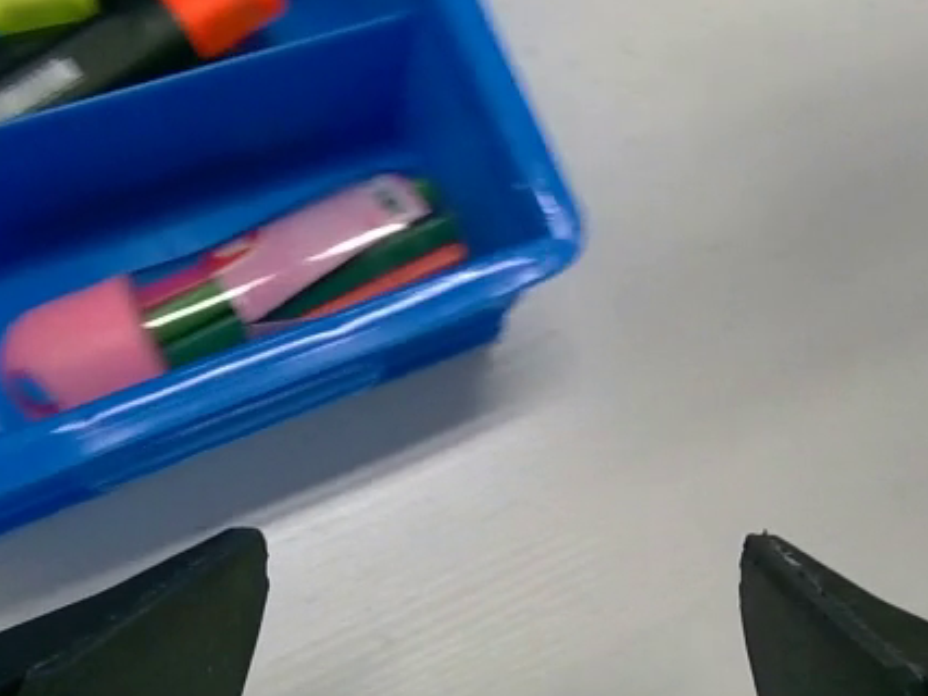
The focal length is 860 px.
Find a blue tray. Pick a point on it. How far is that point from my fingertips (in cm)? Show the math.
Where the fingertips would meet: pixel (498, 552), depth ≈ 14.9 cm
Blue tray: pixel (383, 72), depth ≈ 26.0 cm
Ahead = object depth - fingertip depth = 26.0 - 14.9 = 11.1 cm
Right of the fingertips ≈ -3.9 cm
Down from the fingertips ≈ -13.4 cm
Straight-line distance = √(ahead² + right² + down²) = √(11.1² + (-3.9)² + (-13.4)²) = 17.8 cm
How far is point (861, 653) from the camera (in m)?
0.09
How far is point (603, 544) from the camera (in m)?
0.30
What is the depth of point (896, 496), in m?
0.33
